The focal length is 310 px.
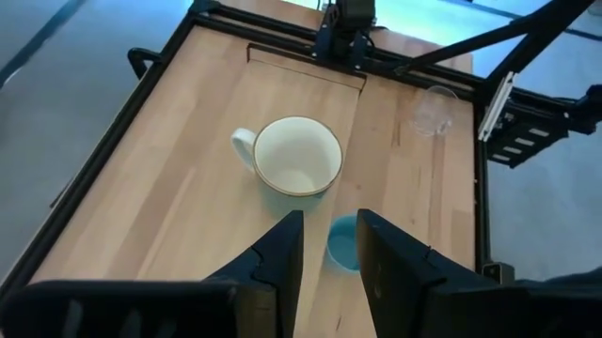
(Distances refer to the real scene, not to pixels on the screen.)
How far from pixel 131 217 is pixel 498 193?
1.704m

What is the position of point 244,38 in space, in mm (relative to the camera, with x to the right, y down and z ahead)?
(-147, -331, 749)

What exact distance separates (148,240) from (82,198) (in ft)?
0.474

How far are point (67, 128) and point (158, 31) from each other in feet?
2.526

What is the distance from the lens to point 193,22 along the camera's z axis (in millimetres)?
737

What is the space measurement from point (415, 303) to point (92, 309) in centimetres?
5.6

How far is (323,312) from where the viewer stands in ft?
1.630

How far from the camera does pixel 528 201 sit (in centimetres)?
159.7

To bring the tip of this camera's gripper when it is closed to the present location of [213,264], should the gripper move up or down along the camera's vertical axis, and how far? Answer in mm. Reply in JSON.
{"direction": "down", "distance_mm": 93}

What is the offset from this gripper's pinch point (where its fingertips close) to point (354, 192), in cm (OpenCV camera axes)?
(8.9, 2.1, 49.1)

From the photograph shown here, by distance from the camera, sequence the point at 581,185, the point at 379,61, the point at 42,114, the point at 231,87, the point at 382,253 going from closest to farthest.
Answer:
the point at 382,253, the point at 231,87, the point at 379,61, the point at 42,114, the point at 581,185

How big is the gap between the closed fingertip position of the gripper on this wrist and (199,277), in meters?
0.302

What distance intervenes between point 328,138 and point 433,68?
0.571 m

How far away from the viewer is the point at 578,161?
1.772 meters

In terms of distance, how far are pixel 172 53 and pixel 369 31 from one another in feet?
1.615

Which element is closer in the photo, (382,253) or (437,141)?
(382,253)

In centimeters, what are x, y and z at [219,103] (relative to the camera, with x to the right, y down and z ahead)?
(-18.1, -14.7, 65.5)

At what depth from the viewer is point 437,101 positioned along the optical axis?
73.4 centimetres

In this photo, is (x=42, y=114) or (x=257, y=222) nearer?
(x=257, y=222)

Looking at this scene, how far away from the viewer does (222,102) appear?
657 millimetres

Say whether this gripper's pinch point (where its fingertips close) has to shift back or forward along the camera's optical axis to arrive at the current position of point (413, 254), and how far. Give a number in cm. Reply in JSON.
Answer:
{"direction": "back", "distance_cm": 3.9}

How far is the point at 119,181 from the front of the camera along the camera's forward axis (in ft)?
1.801

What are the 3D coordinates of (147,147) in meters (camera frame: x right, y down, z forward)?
(-0.303, -0.047, 0.587)

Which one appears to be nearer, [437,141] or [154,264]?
[154,264]

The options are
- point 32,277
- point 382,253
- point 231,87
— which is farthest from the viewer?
point 231,87

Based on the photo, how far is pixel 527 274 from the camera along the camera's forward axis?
141.1 cm

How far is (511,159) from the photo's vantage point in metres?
0.875
